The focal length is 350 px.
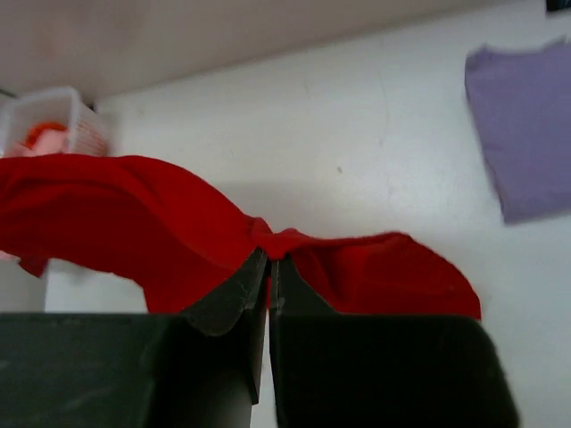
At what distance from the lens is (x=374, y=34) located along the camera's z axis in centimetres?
54.3

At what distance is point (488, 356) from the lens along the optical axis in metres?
0.032

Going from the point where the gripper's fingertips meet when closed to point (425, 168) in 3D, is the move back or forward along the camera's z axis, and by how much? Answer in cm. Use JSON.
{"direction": "forward", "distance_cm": 34.0}

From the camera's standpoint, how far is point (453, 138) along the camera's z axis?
479 mm

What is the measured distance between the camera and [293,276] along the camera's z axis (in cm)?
10.8

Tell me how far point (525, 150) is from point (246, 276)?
444 mm

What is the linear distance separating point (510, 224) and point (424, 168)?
0.130 m

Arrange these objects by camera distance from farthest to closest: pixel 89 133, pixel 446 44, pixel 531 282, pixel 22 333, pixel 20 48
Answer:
pixel 89 133, pixel 20 48, pixel 446 44, pixel 531 282, pixel 22 333

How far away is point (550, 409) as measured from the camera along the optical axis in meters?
0.396

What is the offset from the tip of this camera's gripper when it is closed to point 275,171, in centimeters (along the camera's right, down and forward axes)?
(-1.2, -9.7, 44.4)

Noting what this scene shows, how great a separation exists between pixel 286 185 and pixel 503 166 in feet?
1.009

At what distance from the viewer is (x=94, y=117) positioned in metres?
0.748

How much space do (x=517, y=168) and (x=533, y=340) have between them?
206mm

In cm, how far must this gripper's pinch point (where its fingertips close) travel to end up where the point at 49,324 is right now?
11.7

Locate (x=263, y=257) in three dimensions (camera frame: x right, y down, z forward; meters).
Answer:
(-0.008, 0.014, 0.132)

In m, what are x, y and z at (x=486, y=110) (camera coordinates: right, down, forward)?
(0.261, -0.142, 0.449)

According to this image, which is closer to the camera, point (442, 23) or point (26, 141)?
point (442, 23)

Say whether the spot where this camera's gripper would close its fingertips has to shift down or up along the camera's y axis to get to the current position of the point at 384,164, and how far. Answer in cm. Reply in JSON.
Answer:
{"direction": "up", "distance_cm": 9.8}

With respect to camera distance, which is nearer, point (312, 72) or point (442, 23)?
point (442, 23)

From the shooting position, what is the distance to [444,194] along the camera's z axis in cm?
47.4

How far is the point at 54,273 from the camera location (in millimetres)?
818

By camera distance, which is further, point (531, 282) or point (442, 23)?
point (442, 23)

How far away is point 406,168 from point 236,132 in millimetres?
310

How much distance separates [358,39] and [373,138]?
170 millimetres

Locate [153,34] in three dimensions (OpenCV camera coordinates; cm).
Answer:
(-20.8, -29.0, 54.1)

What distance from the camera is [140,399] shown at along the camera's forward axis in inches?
1.21

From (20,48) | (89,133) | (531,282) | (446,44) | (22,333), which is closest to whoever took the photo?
(22,333)
